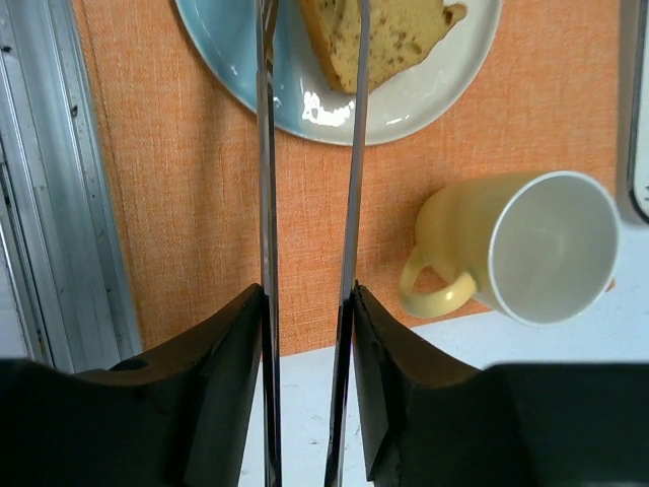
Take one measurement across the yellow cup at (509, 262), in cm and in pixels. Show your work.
Real span ≈ 7.3 cm
Edges: (509, 174), (509, 315)
Apparent span = 315 - 174 = 141 px
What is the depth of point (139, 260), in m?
0.242
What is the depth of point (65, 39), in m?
0.233
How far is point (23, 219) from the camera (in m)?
0.238
